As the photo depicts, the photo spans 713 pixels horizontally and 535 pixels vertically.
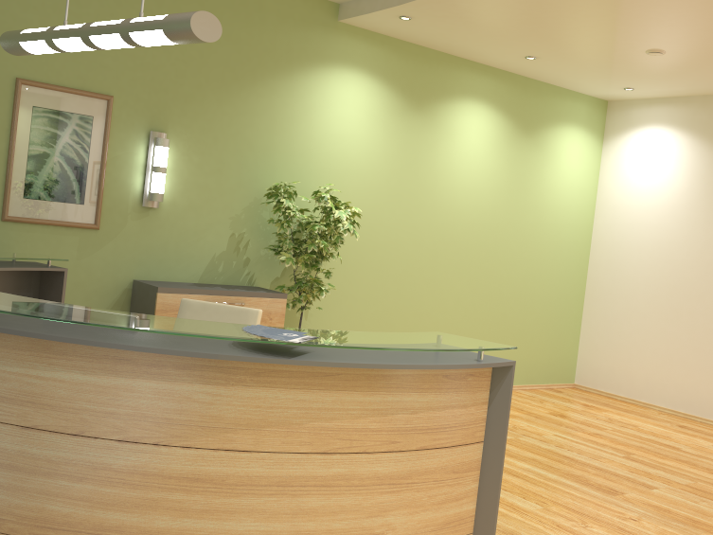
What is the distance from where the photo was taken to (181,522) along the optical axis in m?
2.96

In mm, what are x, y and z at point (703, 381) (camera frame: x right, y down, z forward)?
(3519, 1152, 8613)

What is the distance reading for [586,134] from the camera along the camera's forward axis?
9535 mm

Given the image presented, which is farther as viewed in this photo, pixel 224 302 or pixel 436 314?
pixel 436 314

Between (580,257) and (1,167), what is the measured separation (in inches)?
253

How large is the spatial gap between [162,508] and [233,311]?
6.05 feet

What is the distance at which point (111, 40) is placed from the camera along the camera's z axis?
12.2 feet

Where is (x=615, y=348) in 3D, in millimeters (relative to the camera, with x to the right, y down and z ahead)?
(2896, 907, 9446)

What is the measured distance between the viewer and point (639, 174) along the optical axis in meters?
9.32

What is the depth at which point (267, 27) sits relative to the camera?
690 cm

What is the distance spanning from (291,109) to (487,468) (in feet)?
14.2

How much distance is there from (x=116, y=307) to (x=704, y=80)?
5.86m

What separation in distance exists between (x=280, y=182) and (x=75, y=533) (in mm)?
4528

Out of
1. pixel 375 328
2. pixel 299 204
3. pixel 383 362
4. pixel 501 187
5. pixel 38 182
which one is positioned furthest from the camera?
pixel 501 187

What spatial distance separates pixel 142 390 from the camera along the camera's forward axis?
292cm

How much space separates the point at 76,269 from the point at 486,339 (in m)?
4.44

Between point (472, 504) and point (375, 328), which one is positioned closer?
point (472, 504)

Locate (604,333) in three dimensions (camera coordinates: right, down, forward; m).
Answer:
(2.81, 0.75, 9.57)

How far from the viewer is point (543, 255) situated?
9.30m

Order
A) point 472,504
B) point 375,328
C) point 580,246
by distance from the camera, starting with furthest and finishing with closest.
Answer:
point 580,246, point 375,328, point 472,504

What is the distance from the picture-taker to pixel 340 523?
3126 millimetres

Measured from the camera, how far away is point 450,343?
11.2 ft
